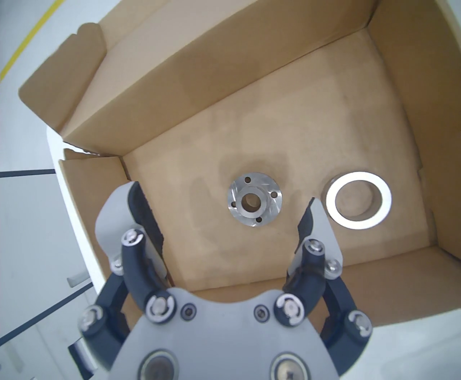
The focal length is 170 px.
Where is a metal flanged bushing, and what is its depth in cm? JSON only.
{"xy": [253, 195], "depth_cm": 17.9}
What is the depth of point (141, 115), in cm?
16.9
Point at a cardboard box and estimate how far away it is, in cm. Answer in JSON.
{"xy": [194, 95], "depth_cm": 16.3}
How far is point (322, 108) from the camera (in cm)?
15.0
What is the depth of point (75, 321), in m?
0.426
